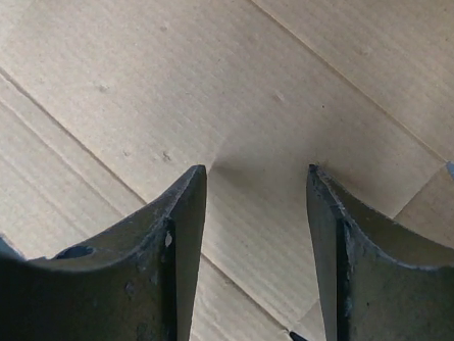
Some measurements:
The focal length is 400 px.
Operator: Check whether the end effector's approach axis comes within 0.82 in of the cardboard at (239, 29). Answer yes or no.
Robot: No
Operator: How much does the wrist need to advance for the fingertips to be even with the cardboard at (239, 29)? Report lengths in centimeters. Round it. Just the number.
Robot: 5
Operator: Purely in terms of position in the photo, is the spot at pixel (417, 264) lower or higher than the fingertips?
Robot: Lower
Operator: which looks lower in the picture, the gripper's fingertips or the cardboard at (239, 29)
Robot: The gripper's fingertips
